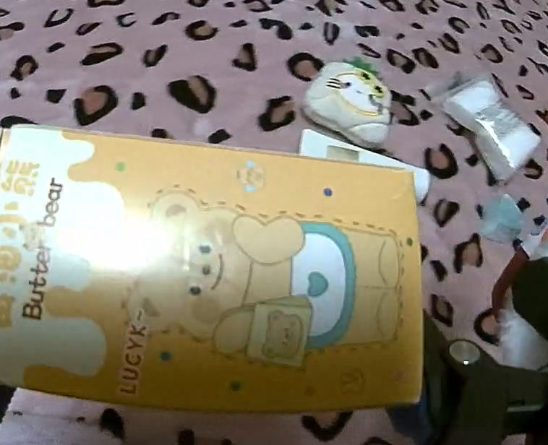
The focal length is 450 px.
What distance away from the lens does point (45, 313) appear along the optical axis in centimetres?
6.3

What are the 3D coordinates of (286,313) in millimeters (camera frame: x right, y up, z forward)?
(2, -15, 73)

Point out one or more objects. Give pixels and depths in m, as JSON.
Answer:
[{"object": "yellow butter bear box", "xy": [200, 267], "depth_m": 0.071}, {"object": "pink leopard blanket", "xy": [63, 21], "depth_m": 0.373}]

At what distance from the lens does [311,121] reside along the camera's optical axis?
357 mm

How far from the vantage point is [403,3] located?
489 millimetres

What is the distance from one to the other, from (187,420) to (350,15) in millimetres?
433

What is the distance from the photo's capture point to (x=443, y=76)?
426mm

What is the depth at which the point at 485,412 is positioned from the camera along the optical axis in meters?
0.07

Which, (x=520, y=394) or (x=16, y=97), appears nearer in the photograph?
(x=520, y=394)

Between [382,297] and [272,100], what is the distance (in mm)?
305

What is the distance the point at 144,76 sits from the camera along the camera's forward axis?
35.0cm

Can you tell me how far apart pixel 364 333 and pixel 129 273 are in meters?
0.04

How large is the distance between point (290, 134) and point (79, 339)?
0.30 metres

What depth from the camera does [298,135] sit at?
350 millimetres

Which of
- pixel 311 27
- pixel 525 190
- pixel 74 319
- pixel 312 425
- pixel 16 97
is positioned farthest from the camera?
pixel 311 27

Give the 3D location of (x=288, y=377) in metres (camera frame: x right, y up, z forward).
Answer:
(0.003, -0.026, 0.071)

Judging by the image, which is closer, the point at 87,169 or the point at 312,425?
the point at 87,169

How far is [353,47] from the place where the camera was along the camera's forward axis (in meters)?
0.41
